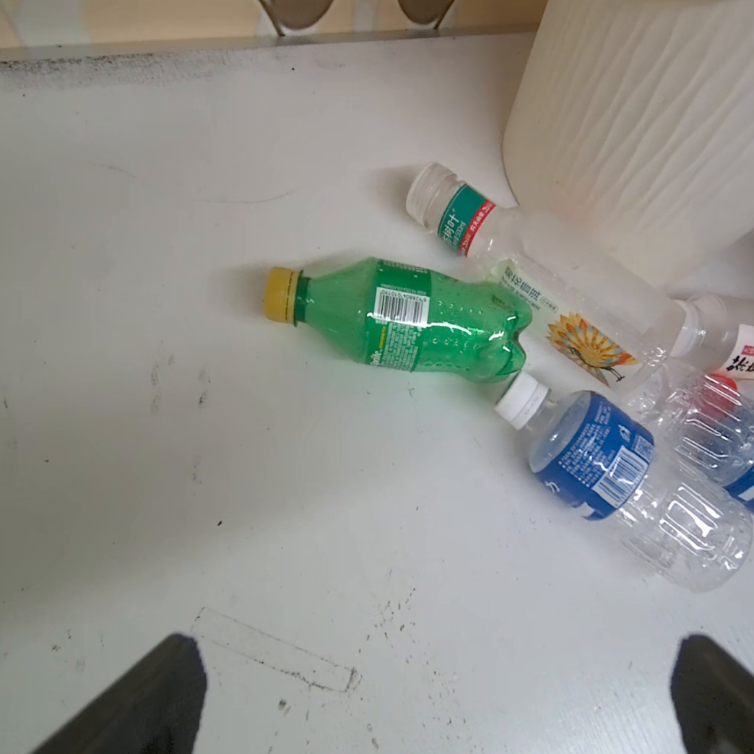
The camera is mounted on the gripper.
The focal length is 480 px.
### If a cloth were dragged sideways across the view toward the right, which would be the final one it met, the yellow cap at pixel (279, 296) or the green bottle at pixel (395, 314)?
[A] the yellow cap
[B] the green bottle
B

### If a robot mixed up left and right and fetched what it thought was the right one of the green bottle at pixel (395, 314) and the yellow cap at pixel (279, 296) in this image, which would it bring, the yellow cap at pixel (279, 296) or the green bottle at pixel (395, 314)?
[A] the green bottle
[B] the yellow cap
B

